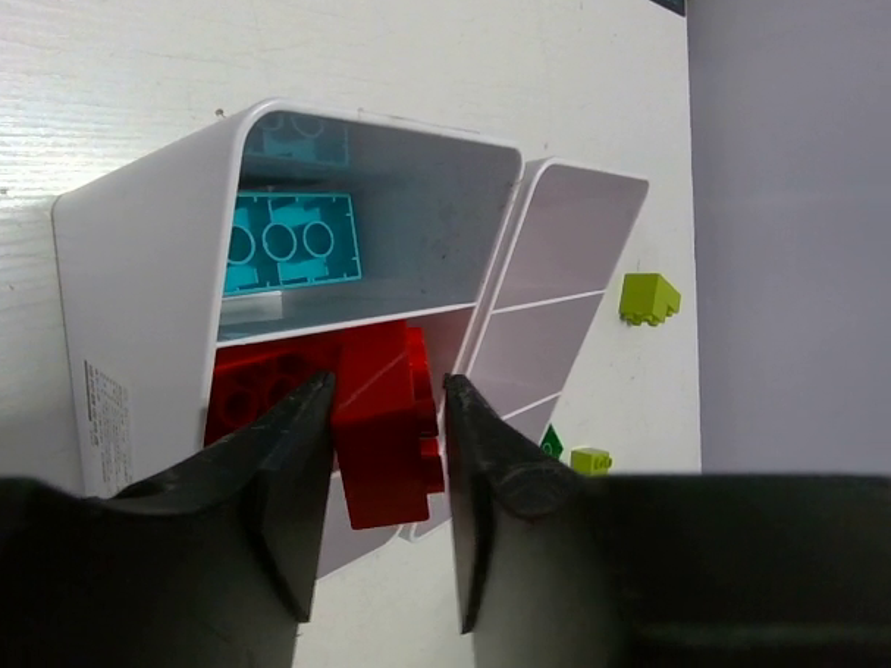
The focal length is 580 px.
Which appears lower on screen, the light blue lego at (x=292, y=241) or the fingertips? the fingertips
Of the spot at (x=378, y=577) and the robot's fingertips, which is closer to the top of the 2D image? the robot's fingertips
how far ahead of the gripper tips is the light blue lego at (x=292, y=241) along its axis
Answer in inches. 2.5
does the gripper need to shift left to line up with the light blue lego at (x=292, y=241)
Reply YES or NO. YES
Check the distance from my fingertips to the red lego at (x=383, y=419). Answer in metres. 0.024
